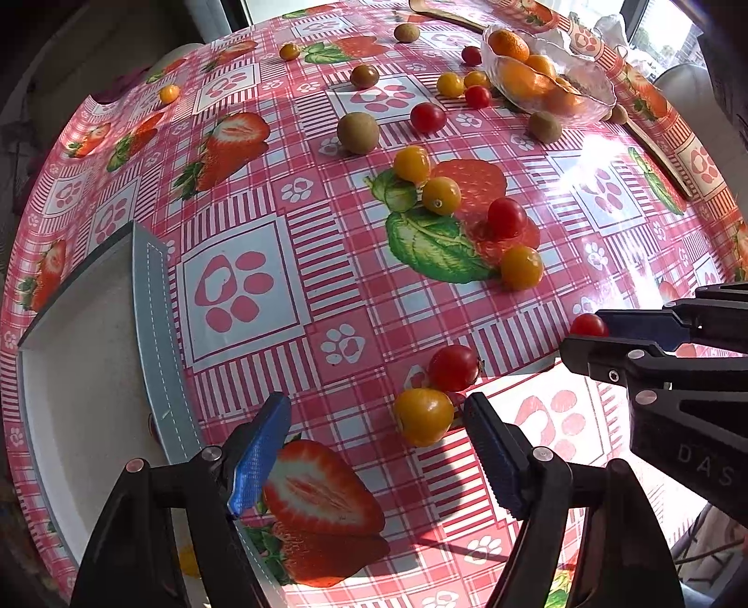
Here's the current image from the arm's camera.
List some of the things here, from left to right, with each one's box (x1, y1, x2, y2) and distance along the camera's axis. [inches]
- brown round fruit: [337, 112, 380, 155]; 5.4 in
- brown round fruit: [350, 64, 380, 90]; 6.4 in
- yellow cherry tomato: [393, 388, 454, 447]; 4.1 in
- yellow cherry tomato: [393, 145, 431, 184]; 5.3 in
- yellow cherry tomato: [422, 176, 461, 216]; 5.1 in
- yellow cherry tomato: [437, 72, 465, 99]; 6.2 in
- yellow cherry tomato: [500, 246, 544, 291]; 4.7 in
- brown round fruit: [528, 111, 562, 144]; 5.6 in

